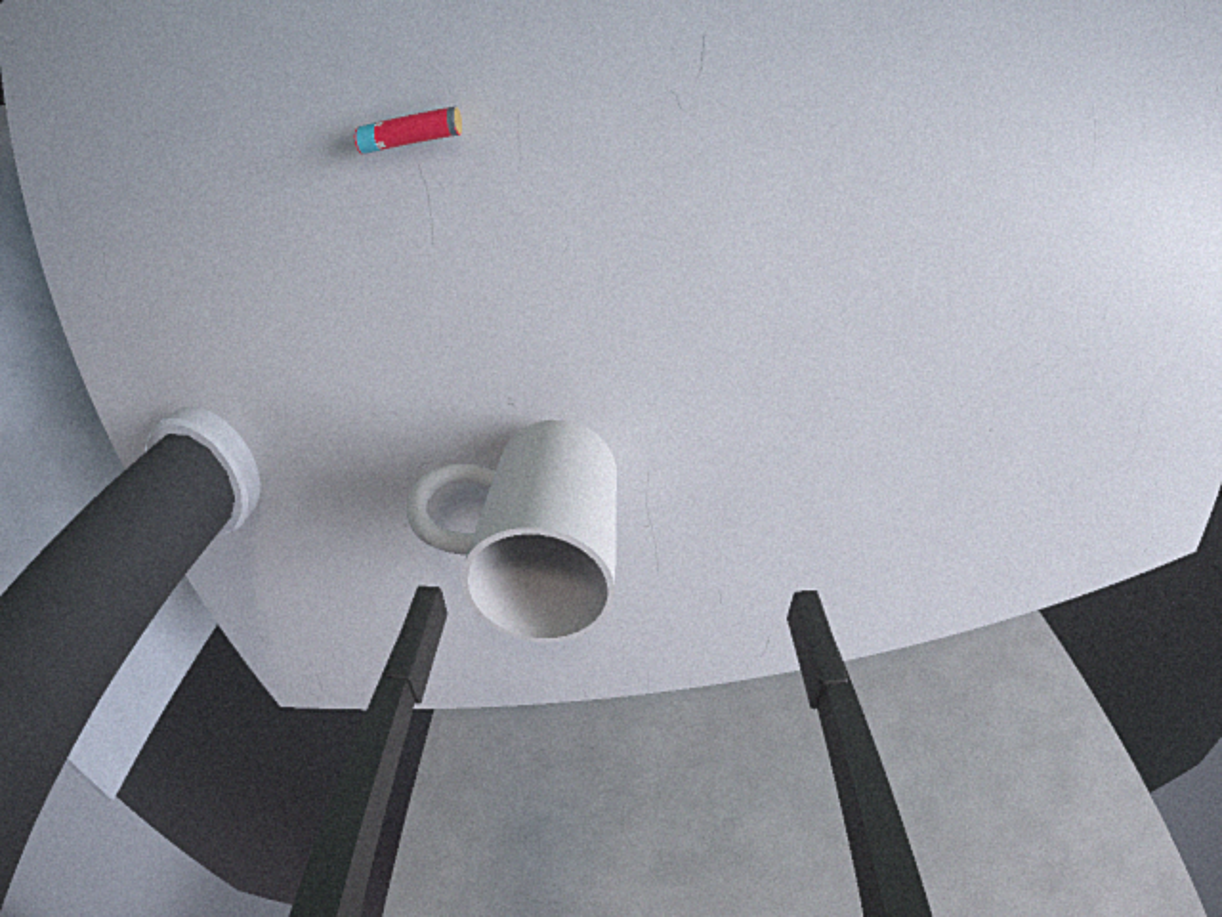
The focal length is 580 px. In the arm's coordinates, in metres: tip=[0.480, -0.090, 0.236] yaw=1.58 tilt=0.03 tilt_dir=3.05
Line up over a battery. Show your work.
Battery: at (409, 130)
Spot straight below the gripper: (618, 372)
Offset right in the picture ≈ -0.095 m
Offset up in the picture ≈ 0.127 m
Picture right, in the arm's axes = (cos(yaw), sin(yaw)) = (cos(1.58), sin(1.58)) = (-0.009, 1.000)
Picture up, in the arm's axes = (-sin(yaw), cos(yaw)) = (-1.000, -0.009)
Move = offset right · picture right + offset up · picture up = -0.095 · (-0.009, 1.000) + 0.127 · (-1.000, -0.009) = (-0.126, -0.096) m
Goal = tip + move = (0.480, -0.090) + (-0.126, -0.096) = (0.354, -0.186) m
Distance to move = √((-0.126)² + (-0.096)²) = 0.158 m
Already lined up (within 0.02 m)? 0.158 ≥ 0.02, so no
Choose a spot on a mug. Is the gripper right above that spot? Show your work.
Mug: at (535, 497)
Spot straight below the gripper: (618, 372)
Offset right in the picture ≈ -0.035 m
Offset up in the picture ≈ -0.027 m
Picture right, in the arm's axes = (cos(yaw), sin(yaw)) = (cos(1.58), sin(1.58)) = (-0.009, 1.000)
Picture up, in the arm's axes = (-sin(yaw), cos(yaw)) = (-1.000, -0.009)
Move = offset right · picture right + offset up · picture up = -0.035 · (-0.009, 1.000) + (-0.027) · (-1.000, -0.009) = (0.027, -0.035) m
Goal = tip + move = (0.480, -0.090) + (0.027, -0.035) = (0.507, -0.125) m
Distance to move = √(0.027² + (-0.035)²) = 0.044 m
Lined up (within 0.02 m)? 0.044 ≥ 0.02, so no
